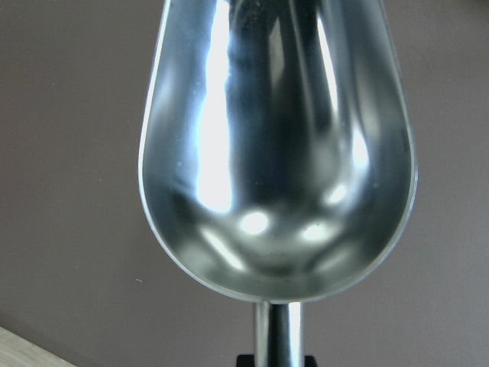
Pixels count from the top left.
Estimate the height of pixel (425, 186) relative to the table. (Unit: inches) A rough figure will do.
Its height is 0 inches.
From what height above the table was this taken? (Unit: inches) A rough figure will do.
The camera is at 12 inches.
